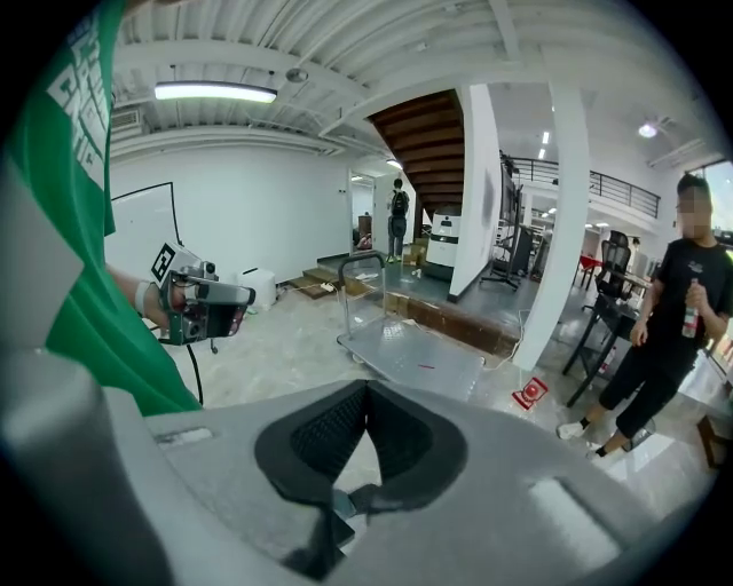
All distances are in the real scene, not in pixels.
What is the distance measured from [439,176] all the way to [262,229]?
10.410ft

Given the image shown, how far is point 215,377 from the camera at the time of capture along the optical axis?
1146 mm

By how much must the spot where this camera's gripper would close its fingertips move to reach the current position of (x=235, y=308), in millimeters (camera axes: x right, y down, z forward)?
(-185, -33, 108)

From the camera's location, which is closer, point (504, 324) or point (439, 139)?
point (504, 324)

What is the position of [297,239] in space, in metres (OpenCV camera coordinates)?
(-1.340, -1.035, 3.055)

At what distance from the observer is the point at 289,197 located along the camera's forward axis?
269.1 centimetres

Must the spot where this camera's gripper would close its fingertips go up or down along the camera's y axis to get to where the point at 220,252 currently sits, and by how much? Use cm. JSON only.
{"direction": "up", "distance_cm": 70.4}

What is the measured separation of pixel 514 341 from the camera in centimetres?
127.7

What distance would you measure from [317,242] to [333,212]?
0.740 metres

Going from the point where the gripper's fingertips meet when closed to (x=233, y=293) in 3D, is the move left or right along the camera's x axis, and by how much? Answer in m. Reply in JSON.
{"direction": "left", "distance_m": 0.176}

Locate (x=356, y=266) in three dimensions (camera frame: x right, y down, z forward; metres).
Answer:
(-0.218, -0.535, 3.212)

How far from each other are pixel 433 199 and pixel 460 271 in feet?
7.540

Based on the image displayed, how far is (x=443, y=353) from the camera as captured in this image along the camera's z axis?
1278 millimetres

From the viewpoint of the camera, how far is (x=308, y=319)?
207.0 centimetres

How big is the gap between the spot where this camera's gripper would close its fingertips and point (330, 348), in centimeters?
161.6

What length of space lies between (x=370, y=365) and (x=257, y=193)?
118.09 inches

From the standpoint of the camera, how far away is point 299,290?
114.11 inches

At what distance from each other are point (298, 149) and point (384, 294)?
9.570ft

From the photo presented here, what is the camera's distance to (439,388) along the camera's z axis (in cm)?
98.0

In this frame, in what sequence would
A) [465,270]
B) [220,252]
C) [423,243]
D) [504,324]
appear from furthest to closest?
[423,243], [220,252], [465,270], [504,324]

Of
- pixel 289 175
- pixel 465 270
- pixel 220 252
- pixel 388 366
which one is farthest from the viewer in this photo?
pixel 289 175

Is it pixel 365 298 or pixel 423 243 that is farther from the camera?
pixel 423 243

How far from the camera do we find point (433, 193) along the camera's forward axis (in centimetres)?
307.4

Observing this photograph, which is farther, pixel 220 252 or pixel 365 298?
pixel 220 252

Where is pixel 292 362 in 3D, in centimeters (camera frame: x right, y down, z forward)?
(-67.7, 60.5, 142.3)

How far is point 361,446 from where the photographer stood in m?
0.870

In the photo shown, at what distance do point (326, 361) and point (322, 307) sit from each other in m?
1.039
